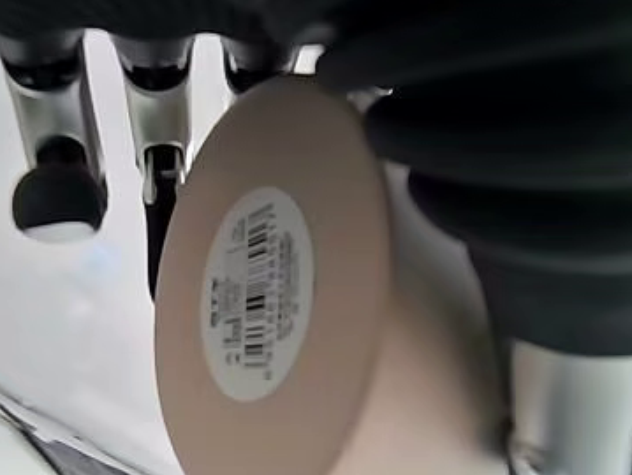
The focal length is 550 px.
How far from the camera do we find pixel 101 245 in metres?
0.79

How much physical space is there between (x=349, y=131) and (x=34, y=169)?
0.07 m

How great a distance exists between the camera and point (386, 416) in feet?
0.26

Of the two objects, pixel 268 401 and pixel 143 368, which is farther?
pixel 143 368

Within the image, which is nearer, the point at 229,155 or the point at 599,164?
the point at 599,164

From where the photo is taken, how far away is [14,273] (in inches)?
28.20

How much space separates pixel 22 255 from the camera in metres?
0.72

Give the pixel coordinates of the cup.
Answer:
[270, 333]

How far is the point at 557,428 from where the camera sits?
0.08 metres

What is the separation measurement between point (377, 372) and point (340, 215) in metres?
0.02

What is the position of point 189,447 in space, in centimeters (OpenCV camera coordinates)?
(-2.6, 4.4, 10.7)

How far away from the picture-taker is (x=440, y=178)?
0.235 feet

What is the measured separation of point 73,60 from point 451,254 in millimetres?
84

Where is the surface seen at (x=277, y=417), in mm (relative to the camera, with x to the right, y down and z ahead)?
(-7, 31, 90)

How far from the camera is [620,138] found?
0.06 meters

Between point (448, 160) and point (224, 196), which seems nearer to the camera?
point (448, 160)

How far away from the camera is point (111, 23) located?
85 mm
